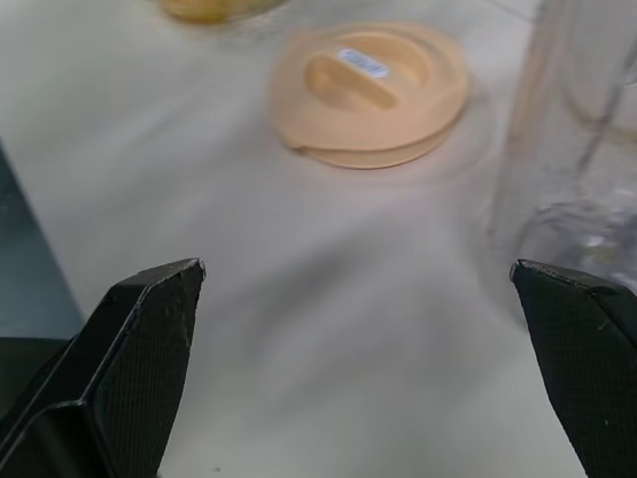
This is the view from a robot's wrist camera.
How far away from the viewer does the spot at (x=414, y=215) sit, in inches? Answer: 9.9 in
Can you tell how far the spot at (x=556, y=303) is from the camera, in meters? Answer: 0.083 m
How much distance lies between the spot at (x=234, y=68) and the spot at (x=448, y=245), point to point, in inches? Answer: 8.3 in
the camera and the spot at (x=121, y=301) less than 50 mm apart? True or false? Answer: false
